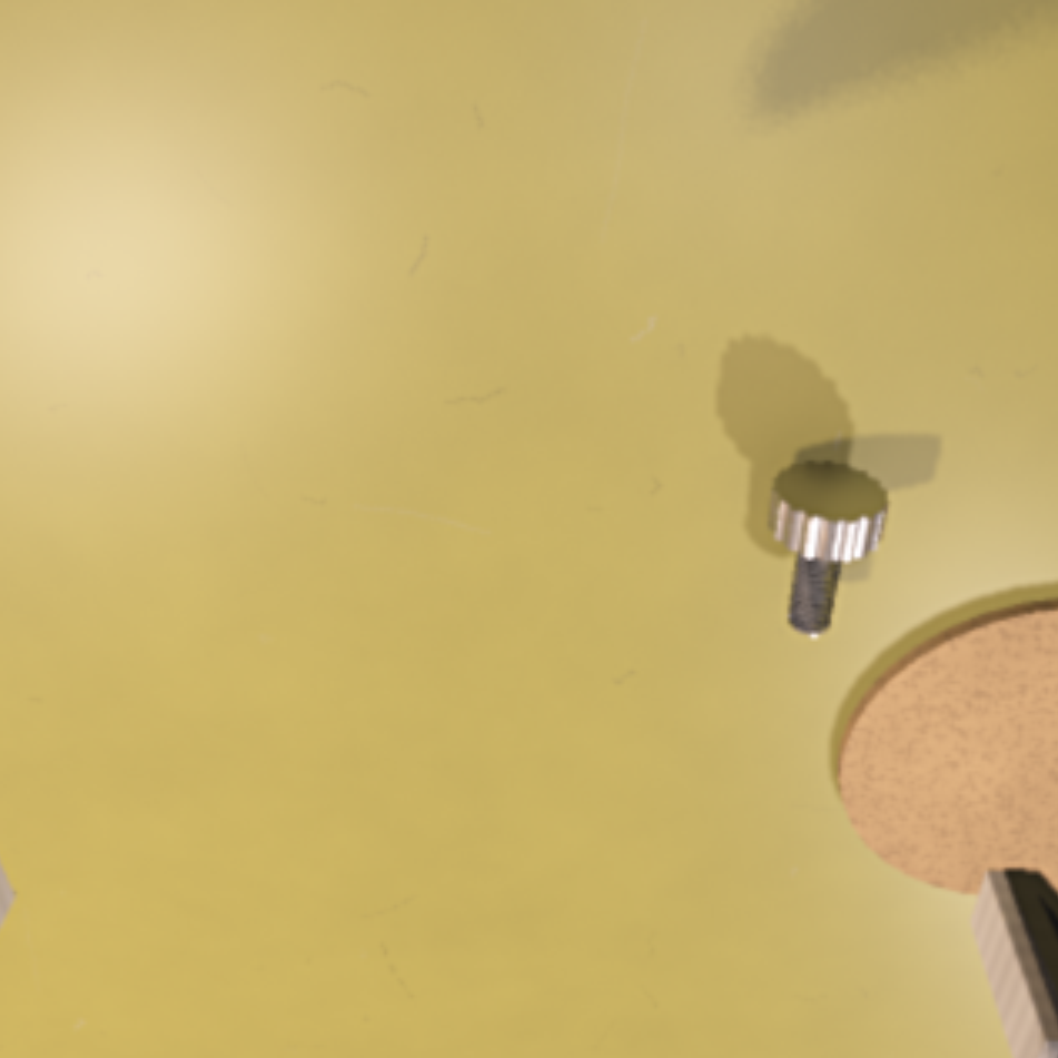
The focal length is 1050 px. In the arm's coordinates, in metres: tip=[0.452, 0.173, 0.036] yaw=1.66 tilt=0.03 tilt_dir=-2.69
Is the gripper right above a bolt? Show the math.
Bolt: pixel (826, 529)
Going straight down, the gripper lands at: (555, 360)
Gap right in the picture ≈ 0.055 m
Gap up in the picture ≈ -0.025 m
Picture right, in the arm's axes = (cos(yaw), sin(yaw)) = (cos(1.66), sin(1.66)) = (-0.089, 0.996)
Picture up, in the arm's axes = (-sin(yaw), cos(yaw)) = (-0.996, -0.089)
Move = gap right · picture right + gap up · picture up = 0.055 · (-0.089, 0.996) + (-0.025) · (-0.996, -0.089) = (0.020, 0.057) m
Goal = tip + move = (0.452, 0.173) + (0.020, 0.057) = (0.472, 0.230) m
Distance to move = √(0.020² + 0.057²) = 0.060 m
Lined up (within 0.02 m)? 0.060 ≥ 0.02, so no
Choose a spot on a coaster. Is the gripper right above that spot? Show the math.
Coaster: pixel (1049, 745)
Going straight down, the gripper lands at: (555, 360)
Gap right in the picture ≈ 0.123 m
Gap up in the picture ≈ -0.102 m
Picture right, in the arm's axes = (cos(yaw), sin(yaw)) = (cos(1.66), sin(1.66)) = (-0.089, 0.996)
Picture up, in the arm's axes = (-sin(yaw), cos(yaw)) = (-0.996, -0.089)
Move = gap right · picture right + gap up · picture up = 0.123 · (-0.089, 0.996) + (-0.102) · (-0.996, -0.089) = (0.091, 0.132) m
Goal = tip + move = (0.452, 0.173) + (0.091, 0.132) = (0.543, 0.305) m
Distance to move = √(0.091² + 0.132²) = 0.160 m
Lined up (within 0.02 m)? 0.160 ≥ 0.02, so no
